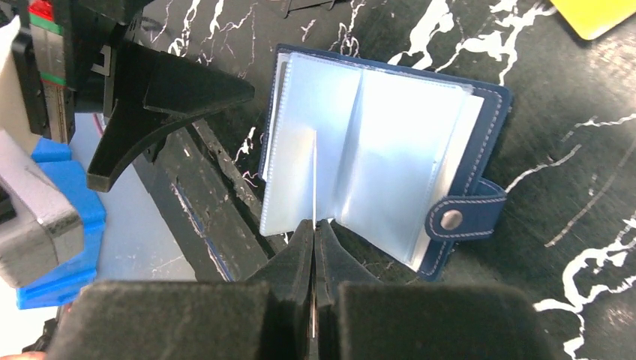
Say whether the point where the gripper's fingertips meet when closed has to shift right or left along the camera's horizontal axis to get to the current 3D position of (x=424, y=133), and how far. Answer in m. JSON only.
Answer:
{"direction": "right", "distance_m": 0.056}

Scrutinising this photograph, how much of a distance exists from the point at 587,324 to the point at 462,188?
8.1 cm

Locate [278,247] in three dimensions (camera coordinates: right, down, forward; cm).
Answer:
(-3.5, 5.6, 28.5)

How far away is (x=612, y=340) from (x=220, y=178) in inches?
11.54

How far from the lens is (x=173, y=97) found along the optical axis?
19.9 centimetres

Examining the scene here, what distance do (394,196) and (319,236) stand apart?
7.9 centimetres

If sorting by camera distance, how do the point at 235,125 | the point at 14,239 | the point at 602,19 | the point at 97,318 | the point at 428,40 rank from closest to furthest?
the point at 97,318
the point at 14,239
the point at 602,19
the point at 428,40
the point at 235,125

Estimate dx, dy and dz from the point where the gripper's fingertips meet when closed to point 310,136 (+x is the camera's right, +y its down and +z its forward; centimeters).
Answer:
(-0.2, -4.5, 3.5)

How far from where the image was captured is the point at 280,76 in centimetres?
22.0

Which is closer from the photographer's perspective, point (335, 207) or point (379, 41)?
point (379, 41)

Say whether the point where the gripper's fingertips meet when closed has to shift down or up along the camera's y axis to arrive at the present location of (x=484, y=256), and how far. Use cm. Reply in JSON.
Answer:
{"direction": "down", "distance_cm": 1.9}

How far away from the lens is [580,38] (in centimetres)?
13.2

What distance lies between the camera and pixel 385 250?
193mm

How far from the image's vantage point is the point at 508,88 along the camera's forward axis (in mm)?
148

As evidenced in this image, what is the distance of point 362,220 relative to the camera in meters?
0.199

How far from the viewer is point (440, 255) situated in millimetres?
176

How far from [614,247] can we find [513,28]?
0.104 m

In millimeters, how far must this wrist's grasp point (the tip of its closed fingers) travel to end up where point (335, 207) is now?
64

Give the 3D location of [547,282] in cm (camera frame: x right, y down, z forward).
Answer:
(10.9, 4.7, 15.3)

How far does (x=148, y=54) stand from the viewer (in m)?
0.204

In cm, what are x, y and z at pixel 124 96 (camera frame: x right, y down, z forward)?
(-11.2, -5.0, 18.6)

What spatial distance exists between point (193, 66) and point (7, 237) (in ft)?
0.537

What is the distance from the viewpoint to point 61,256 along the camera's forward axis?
10.3 centimetres

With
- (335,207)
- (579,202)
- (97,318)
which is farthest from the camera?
(335,207)

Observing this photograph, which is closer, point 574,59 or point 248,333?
point 248,333

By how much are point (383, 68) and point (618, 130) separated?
0.106 metres

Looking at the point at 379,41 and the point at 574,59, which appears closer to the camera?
the point at 574,59
